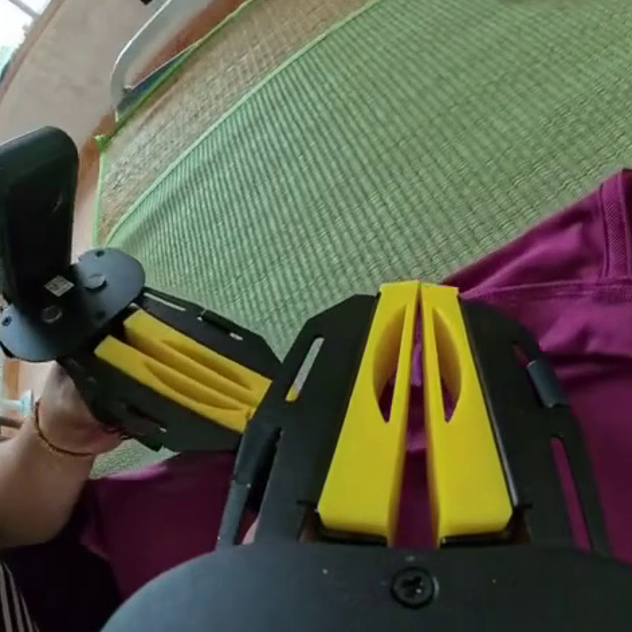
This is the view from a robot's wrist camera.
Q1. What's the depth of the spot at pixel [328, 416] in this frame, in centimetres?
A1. 7.9 centimetres, roughly.

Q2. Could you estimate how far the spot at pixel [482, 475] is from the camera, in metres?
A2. 0.062 metres from the camera.

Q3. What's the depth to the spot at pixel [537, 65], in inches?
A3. Its depth is about 7.0 inches.

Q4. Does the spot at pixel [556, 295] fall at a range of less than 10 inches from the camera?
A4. Yes.

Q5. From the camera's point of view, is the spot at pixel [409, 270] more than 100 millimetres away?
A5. Yes.

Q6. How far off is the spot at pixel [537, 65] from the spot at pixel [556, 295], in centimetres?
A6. The distance is about 16.1 centimetres.

